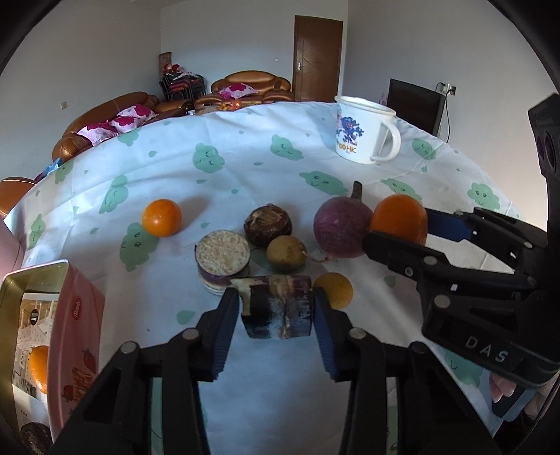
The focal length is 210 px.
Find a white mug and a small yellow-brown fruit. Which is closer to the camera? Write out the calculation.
White mug: at (364, 135), depth ≈ 26.7 cm
Small yellow-brown fruit: at (286, 253), depth ≈ 14.8 cm
Comparison: 14.8 < 26.7
Answer: small yellow-brown fruit
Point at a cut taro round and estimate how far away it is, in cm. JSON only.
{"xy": [222, 252], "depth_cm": 13.1}
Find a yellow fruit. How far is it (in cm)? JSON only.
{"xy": [334, 289], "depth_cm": 12.8}
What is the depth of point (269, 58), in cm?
286.1
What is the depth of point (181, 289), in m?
0.145
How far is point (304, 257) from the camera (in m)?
0.152
